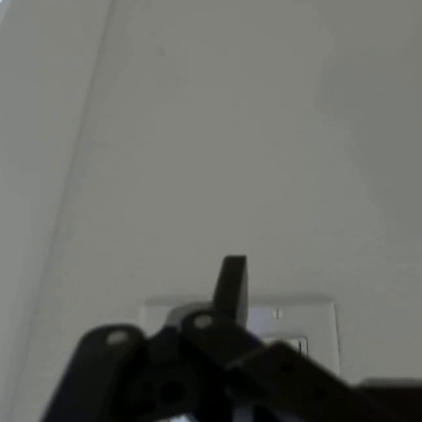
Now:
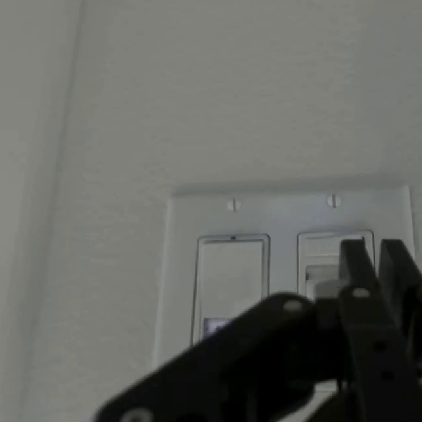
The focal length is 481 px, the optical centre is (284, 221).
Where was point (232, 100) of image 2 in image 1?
[198, 230]
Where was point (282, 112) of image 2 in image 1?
[238, 241]
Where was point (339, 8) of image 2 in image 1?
[283, 166]
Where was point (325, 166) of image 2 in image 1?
[271, 285]
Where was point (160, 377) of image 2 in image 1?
on the gripper
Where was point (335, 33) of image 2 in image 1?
[279, 185]
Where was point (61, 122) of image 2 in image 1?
[51, 239]
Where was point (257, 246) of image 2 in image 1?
hidden
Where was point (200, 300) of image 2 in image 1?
hidden
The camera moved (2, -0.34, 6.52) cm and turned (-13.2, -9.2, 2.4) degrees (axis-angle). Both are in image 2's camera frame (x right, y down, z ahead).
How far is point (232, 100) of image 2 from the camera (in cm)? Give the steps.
Same point in image 1: (198, 230)
Lens distortion: small
Without the rotation = (198, 230) rotated by (13.2, 9.2, -2.4) degrees = (274, 120)
Disparity in x = 274 - 232 = 42 px
Pixels from centre = 274 - 284 = -10 px
Depth = (focal length × move right - pixels from centre × move ahead) / disparity = (481 × 2 - (-10) × 6.52) / 42 = (962 - (-65.2)) / 42 = 1027.2 / 42 = 24.5 cm
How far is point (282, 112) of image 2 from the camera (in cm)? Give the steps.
Same point in image 1: (238, 241)
Lens distortion: small
Without the rotation = (238, 241) rotated by (13.2, 9.2, -2.4) degrees = (314, 129)
Disparity in x = 314 - 282 = 32 px
Pixels from centre = 314 - 284 = 30 px
Depth = (focal length × move right - pixels from centre × move ahead) / disparity = (481 × 2 - 30 × 6.52) / 32 = (962 - 195.6) / 32 = 766.4 / 32 = 23.9 cm
